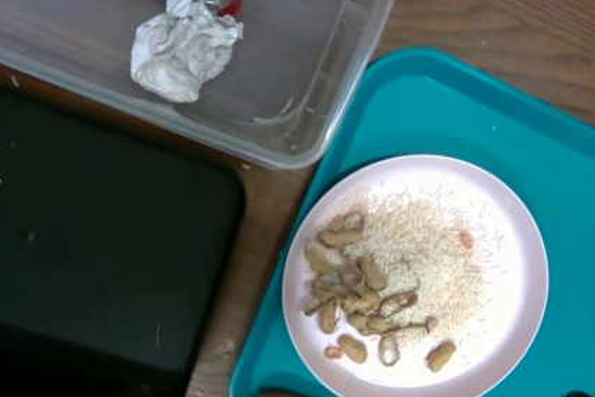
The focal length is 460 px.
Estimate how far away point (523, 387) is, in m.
0.362
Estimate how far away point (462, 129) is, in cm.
32.0
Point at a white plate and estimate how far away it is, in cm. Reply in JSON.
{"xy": [418, 392], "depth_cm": 34.3}
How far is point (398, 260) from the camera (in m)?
0.316
